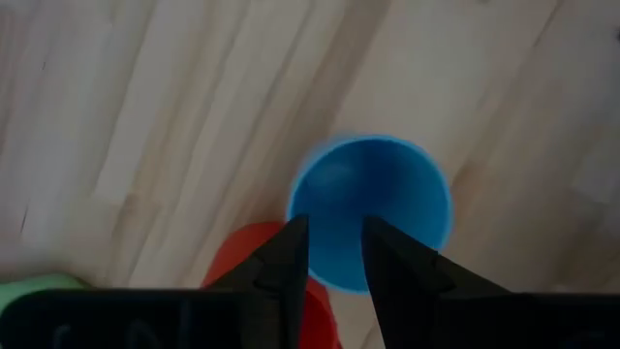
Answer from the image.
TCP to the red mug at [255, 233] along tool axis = 99 mm
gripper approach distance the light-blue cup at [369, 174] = 119 mm
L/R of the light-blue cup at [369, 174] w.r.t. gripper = Right
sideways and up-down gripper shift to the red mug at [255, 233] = Left by 51 mm / down by 58 mm
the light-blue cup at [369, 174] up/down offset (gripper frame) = Down by 21 mm
